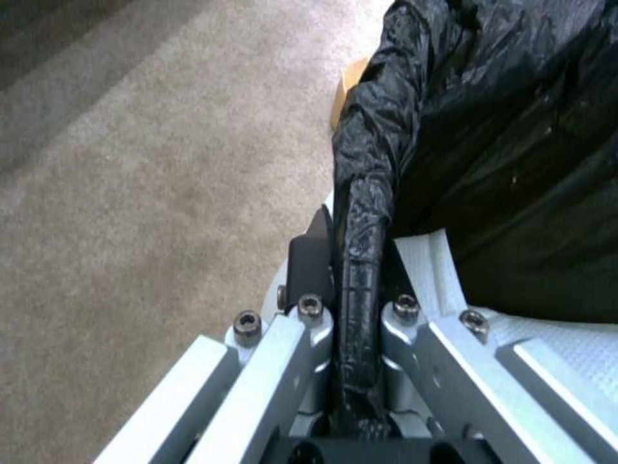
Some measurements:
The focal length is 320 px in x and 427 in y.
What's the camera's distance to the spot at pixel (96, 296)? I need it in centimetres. About 42.9 centimetres
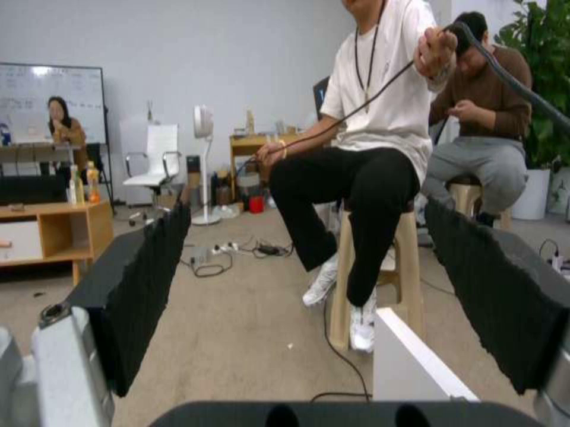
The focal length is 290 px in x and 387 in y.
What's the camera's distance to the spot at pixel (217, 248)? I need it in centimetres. About 237.2 centimetres
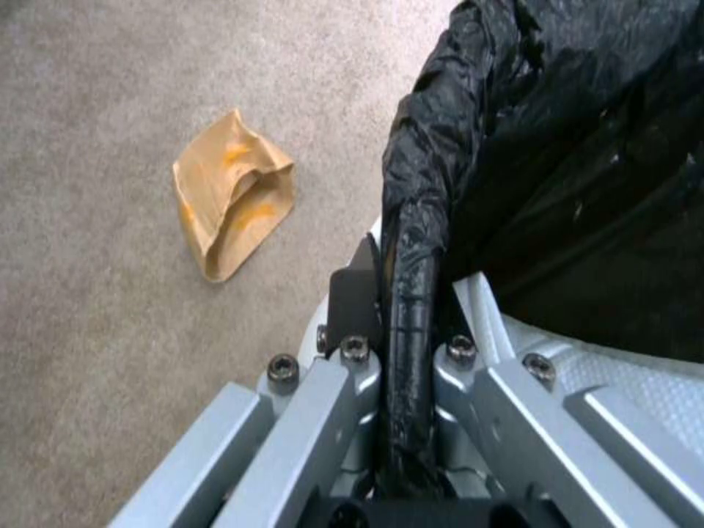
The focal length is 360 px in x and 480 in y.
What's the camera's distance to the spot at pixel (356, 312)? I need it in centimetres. About 10.8 centimetres
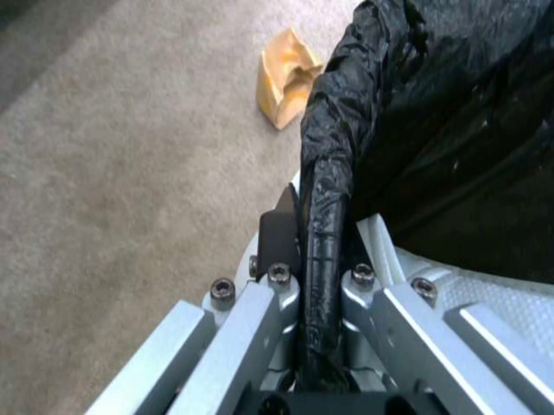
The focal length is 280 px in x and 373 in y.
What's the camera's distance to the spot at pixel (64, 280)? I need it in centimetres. About 40.5 centimetres
